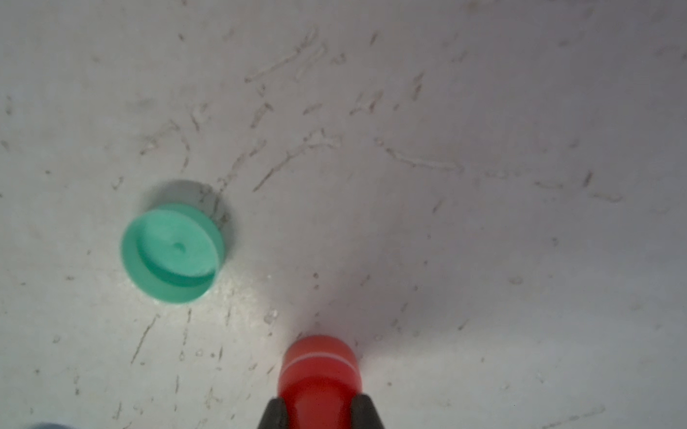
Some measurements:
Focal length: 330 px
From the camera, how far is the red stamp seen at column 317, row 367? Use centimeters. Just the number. 9.3
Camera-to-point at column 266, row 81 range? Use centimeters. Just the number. 8.0
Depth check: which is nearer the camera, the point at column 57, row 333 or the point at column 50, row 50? point at column 50, row 50
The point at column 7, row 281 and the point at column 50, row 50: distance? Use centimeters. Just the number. 6.7
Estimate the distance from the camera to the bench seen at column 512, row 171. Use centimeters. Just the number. 9.1
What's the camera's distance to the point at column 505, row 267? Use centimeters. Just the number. 10.0
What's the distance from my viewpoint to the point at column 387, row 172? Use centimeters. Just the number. 8.9
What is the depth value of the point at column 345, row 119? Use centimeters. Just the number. 8.4
